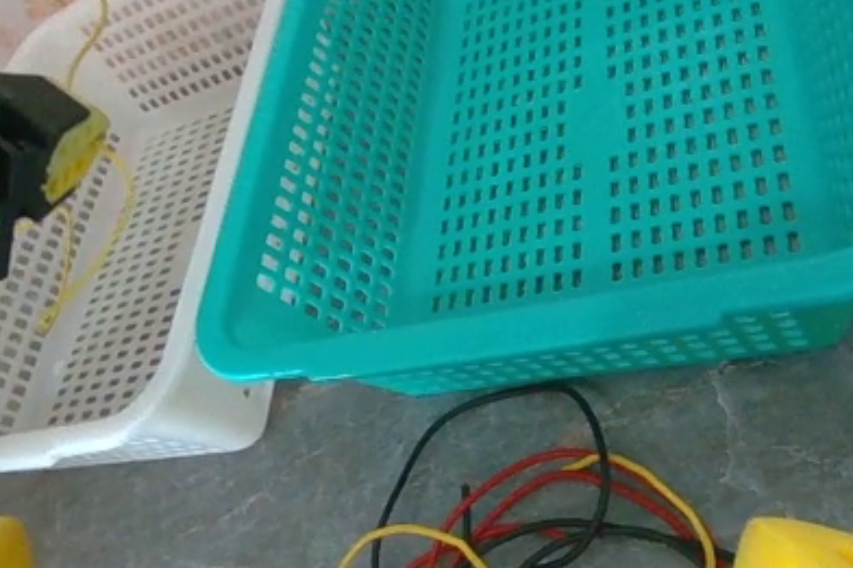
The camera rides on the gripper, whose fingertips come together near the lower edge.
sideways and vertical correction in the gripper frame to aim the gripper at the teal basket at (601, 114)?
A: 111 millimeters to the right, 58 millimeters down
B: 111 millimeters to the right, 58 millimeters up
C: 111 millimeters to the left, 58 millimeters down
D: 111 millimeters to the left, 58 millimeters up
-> A: 111 millimeters to the right, 58 millimeters down
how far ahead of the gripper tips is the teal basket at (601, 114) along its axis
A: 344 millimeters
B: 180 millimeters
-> A: 344 millimeters
